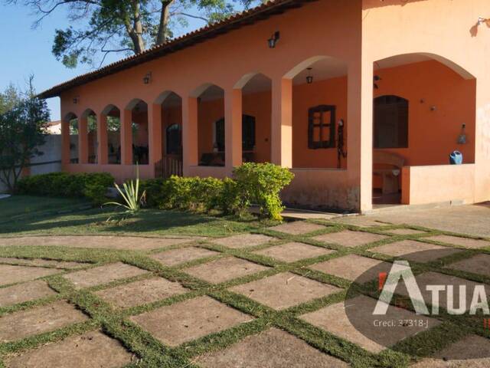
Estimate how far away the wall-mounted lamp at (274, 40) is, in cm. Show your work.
Edges: (279, 30), (269, 47)
Real size ≈ 41.4 cm
Size in pixels = √((279 − 269)² + (47 − 30)²) = 20 px
Focal length ≈ 420 px
Distance from the camera = focal length × real size / size in pixels = 420 × 41.4 / 20 = 869.4 cm
